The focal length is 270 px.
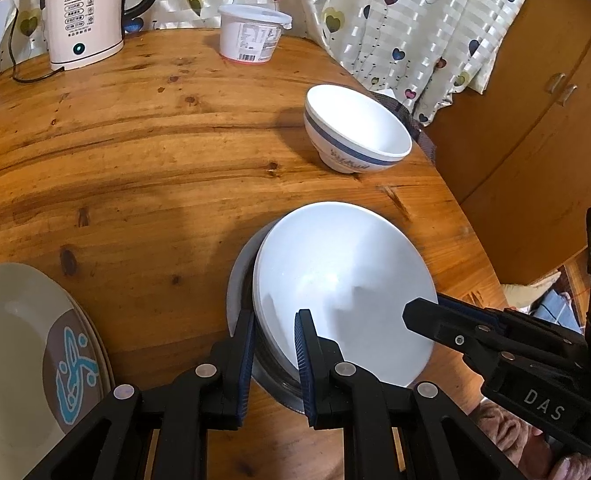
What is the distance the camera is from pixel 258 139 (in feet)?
0.863

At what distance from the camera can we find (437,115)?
0.873 m

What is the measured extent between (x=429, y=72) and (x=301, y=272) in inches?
37.26

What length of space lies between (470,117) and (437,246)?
0.827 meters

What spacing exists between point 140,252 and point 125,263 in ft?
0.045

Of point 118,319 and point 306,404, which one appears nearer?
point 306,404

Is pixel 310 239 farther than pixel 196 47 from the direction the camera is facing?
No

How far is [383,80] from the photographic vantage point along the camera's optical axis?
32.26 inches

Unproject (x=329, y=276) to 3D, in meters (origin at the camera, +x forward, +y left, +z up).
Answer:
(0.173, -0.022, -0.023)

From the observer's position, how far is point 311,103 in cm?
22.0

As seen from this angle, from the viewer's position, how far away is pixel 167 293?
0.160 metres

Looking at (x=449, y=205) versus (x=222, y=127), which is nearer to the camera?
(x=222, y=127)

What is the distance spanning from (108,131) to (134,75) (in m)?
0.137

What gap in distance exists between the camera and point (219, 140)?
0.246m

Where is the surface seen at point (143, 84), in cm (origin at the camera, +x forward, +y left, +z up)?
(26.6, 19.1, 20.4)

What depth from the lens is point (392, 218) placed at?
0.868 feet

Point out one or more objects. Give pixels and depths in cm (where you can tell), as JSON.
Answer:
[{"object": "electric kettle", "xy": [84, 12]}, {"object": "steel bowl", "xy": [237, 289], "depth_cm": 13.4}, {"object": "lidded white tub", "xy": [250, 34], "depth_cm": 31.2}, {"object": "plain white bowl", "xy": [345, 289], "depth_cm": 17.5}, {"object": "round wooden table", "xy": [143, 153], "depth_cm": 21.1}]

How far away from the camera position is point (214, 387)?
0.072 metres
